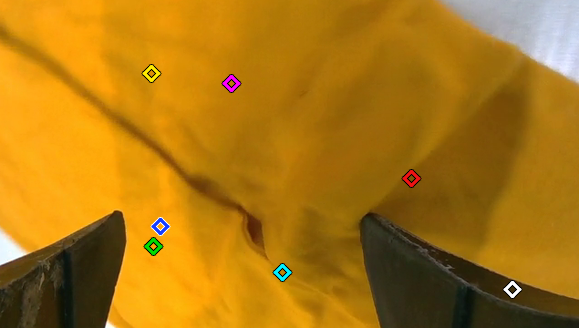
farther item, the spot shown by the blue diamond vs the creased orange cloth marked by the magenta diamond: the spot shown by the blue diamond
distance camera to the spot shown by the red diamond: 142 mm
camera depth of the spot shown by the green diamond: 191 mm
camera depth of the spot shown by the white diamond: 84 mm
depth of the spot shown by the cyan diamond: 167 mm
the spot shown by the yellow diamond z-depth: 160 mm
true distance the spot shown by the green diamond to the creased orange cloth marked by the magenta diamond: 94 mm
